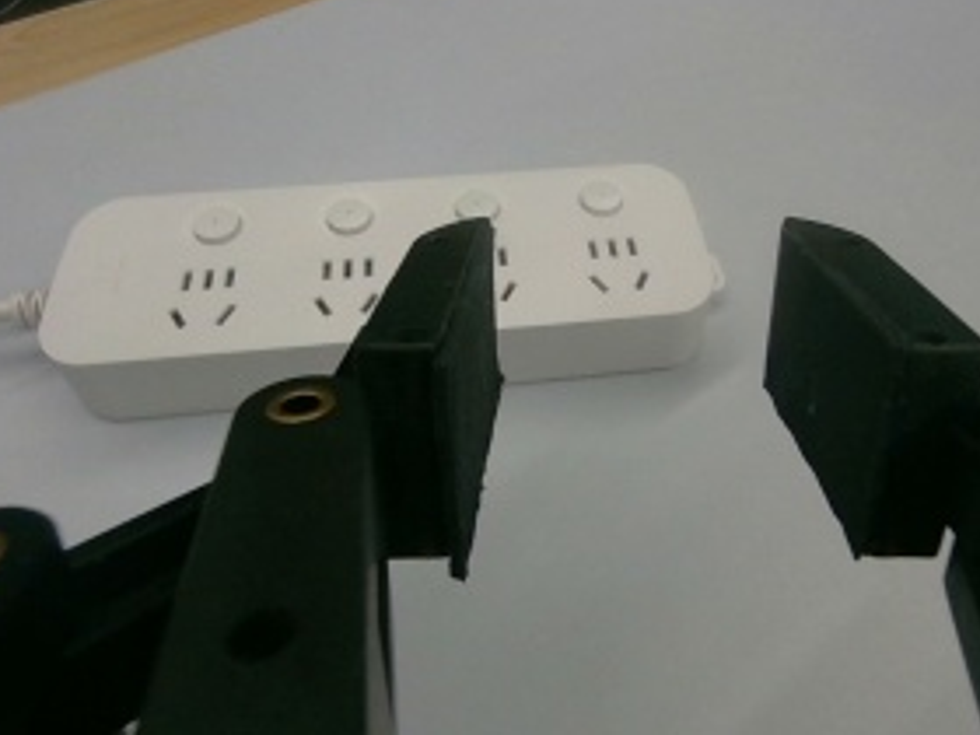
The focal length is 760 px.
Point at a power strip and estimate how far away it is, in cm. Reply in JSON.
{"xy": [218, 288], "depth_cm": 23.1}
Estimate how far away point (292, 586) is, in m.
0.055
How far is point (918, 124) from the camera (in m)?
0.346
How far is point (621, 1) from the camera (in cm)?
39.7
